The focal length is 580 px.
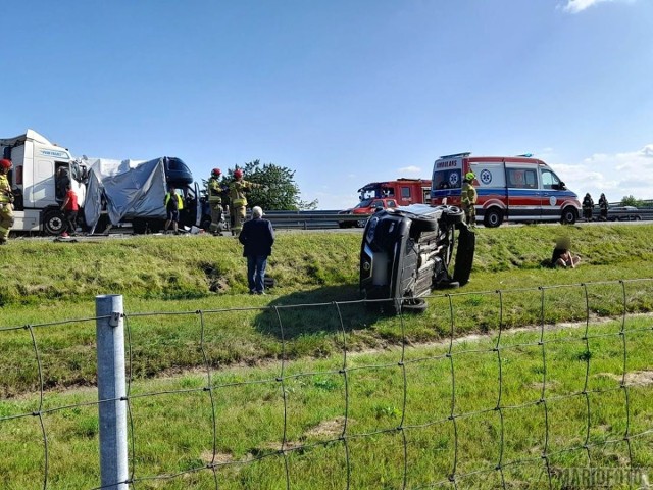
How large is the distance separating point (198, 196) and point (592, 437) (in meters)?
17.1

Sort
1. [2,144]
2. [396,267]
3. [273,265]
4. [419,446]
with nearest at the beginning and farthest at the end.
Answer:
[419,446] < [396,267] < [273,265] < [2,144]

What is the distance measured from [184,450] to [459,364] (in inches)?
137

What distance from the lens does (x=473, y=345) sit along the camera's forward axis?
8133mm

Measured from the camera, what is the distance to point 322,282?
43.2 ft

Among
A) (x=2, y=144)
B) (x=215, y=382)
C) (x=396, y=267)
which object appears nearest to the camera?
(x=215, y=382)

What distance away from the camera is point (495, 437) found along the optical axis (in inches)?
175

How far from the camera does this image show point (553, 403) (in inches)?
203

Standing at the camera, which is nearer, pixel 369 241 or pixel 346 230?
pixel 369 241

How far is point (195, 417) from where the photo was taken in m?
5.00

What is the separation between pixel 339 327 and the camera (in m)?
8.84

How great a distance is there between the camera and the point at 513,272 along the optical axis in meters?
15.0

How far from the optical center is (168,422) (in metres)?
4.88

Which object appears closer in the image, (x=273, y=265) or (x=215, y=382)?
(x=215, y=382)

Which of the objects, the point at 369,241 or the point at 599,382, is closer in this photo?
the point at 599,382

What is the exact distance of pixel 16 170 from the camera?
17.2 meters

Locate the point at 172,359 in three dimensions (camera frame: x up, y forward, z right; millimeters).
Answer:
(-1419, 7164, -1899)

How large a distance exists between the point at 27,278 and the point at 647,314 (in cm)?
1144

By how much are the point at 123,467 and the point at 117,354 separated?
49 cm

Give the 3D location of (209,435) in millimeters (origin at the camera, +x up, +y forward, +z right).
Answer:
(-1495, 4551, -918)

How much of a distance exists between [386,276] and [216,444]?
505cm

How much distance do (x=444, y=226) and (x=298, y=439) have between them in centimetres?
743

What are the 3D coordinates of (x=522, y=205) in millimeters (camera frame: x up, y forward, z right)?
(1376, 20297, 6880)
